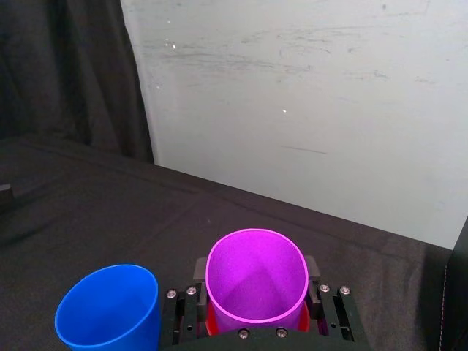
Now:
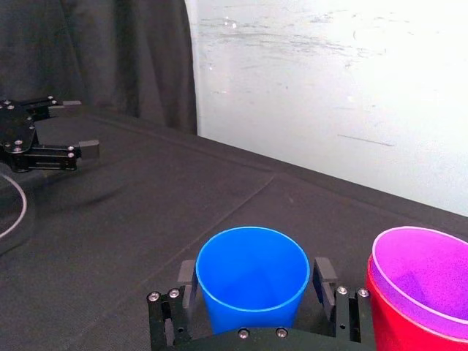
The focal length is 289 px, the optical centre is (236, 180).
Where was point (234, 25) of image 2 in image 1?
[174, 46]
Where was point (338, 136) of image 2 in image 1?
[279, 147]
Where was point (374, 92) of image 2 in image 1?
[304, 105]
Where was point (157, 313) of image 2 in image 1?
on the gripper
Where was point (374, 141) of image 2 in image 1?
[311, 150]
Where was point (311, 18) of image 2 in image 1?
[241, 39]
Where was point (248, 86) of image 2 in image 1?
[193, 103]
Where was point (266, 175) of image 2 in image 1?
[192, 196]
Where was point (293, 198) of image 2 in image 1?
[211, 219]
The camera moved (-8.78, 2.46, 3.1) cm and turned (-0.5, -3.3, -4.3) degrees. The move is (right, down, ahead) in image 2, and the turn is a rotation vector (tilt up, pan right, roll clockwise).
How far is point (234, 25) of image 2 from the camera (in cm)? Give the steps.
In image 1: (174, 46)
Lens distortion: small
Corrected for the turn = (174, 46) rotated by (0.5, 3.3, 4.3) degrees = (201, 41)
Disparity in x = 201 - 234 = -33 px
Pixels from centre = 201 - 236 = -35 px
Depth = (focal length × move right - pixels from centre × move ahead) / disparity = (289 × (-8.78) - (-35) × 3.1) / (-33) = (-2537.42 - (-108.5)) / (-33) = -2428.92 / (-33) = 73.6 cm
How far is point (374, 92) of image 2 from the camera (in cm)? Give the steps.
In image 1: (304, 105)
Lens distortion: small
Corrected for the turn = (304, 105) rotated by (0.5, 3.3, 4.3) degrees = (328, 107)
Disparity in x = 328 - 374 = -46 px
Pixels from centre = 328 - 236 = 92 px
Depth = (focal length × move right - pixels from centre × move ahead) / disparity = (289 × (-8.78) - 92 × 3.1) / (-46) = (-2537.42 - 285.2) / (-46) = -2822.62 / (-46) = 61.4 cm
